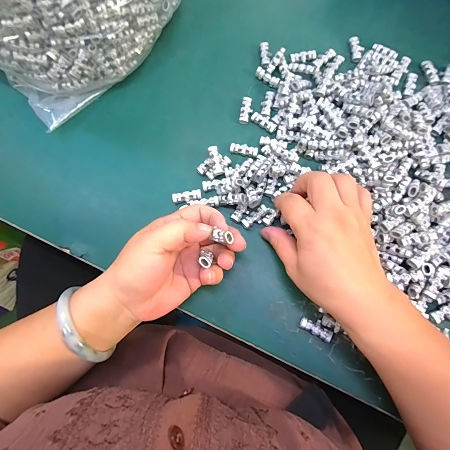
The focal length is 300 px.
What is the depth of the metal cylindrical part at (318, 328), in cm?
27.8
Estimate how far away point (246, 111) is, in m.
0.328
